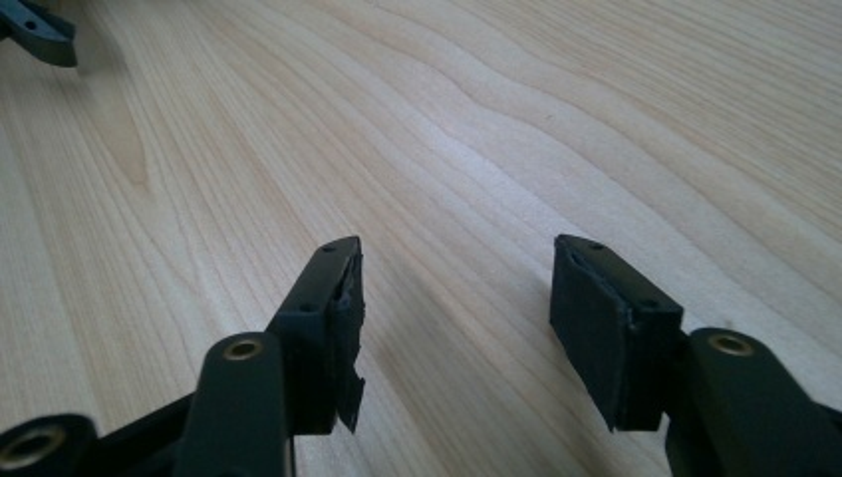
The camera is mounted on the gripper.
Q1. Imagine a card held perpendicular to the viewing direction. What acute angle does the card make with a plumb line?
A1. Around 62°.

